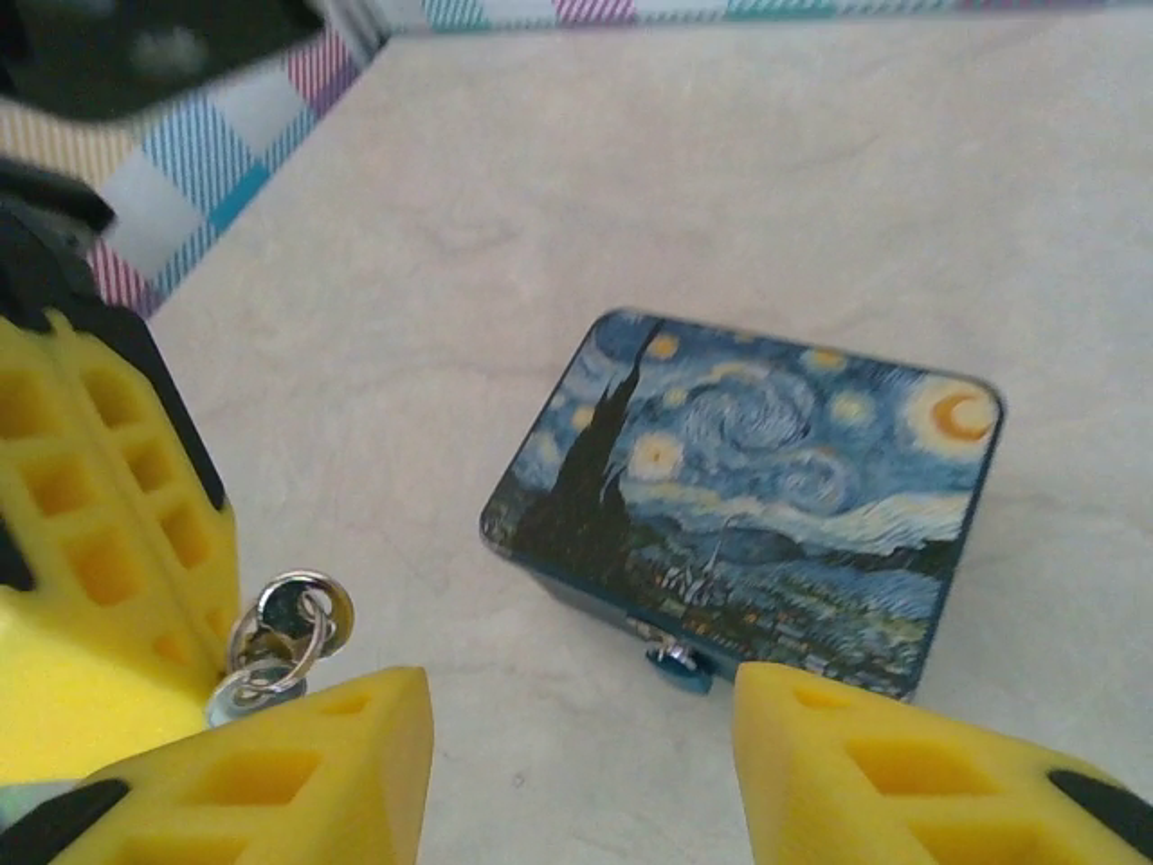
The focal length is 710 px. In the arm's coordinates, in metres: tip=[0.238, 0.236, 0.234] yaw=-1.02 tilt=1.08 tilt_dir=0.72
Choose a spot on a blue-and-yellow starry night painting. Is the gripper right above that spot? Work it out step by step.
Blue-and-yellow starry night painting: pixel (770, 494)
Going straight down, the gripper lands at: (762, 838)
Error right in the image: about 0.027 m
Error up in the image: about 0.105 m
Image right, in the arm's axes = (cos(yaw), sin(yaw)) = (cos(-1.02), sin(-1.02)) = (0.523, -0.852)
Image up, in the arm's axes = (-sin(yaw), cos(yaw)) = (0.852, 0.523)
Move = error right * image right + error up * image up = 0.027 * (0.523, -0.852) + 0.105 * (0.852, 0.523) = (0.104, 0.032) m
New position = tip + move = (0.238, 0.236) + (0.104, 0.032) = (0.342, 0.268) m
Distance to move = sqrt(0.104^2 + 0.032^2) = 0.109 m
Lined up (within 0.02 m)? 0.109 >= 0.02, so no
